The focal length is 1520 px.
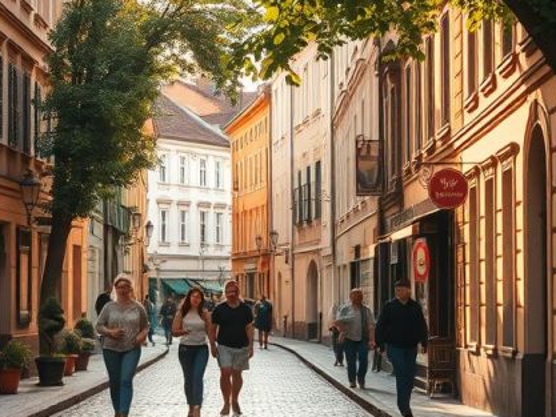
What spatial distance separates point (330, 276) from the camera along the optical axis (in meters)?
54.5

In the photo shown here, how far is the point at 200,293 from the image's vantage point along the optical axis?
63.4 feet

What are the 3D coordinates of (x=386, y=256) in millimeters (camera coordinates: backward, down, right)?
(-34467, 1081, 2430)

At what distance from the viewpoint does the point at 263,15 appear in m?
12.9

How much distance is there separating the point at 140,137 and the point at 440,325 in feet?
24.3

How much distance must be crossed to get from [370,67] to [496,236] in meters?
18.8

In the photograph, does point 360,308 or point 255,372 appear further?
point 255,372

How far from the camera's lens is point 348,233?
47.1 metres

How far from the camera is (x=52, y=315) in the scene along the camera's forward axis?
2861 centimetres

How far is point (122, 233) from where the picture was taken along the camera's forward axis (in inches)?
2141

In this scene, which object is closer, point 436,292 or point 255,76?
point 255,76

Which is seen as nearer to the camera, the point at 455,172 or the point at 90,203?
the point at 455,172

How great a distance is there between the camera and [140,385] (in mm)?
29836

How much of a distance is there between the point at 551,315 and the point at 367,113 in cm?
2411

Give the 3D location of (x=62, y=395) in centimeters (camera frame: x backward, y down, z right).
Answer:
(-2414, 297, -343)

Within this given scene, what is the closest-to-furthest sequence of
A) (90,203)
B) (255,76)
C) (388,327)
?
1. (255,76)
2. (388,327)
3. (90,203)

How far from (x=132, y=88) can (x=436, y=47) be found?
20.0ft

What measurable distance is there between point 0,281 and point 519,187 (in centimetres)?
1239

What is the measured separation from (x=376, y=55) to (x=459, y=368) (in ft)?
47.9

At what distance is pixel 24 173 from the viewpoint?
99.1 ft

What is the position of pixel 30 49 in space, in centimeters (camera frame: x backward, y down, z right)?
(-3143, -329, -514)

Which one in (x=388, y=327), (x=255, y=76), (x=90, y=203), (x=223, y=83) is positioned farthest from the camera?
(x=90, y=203)

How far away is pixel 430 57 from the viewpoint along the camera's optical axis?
27948 mm
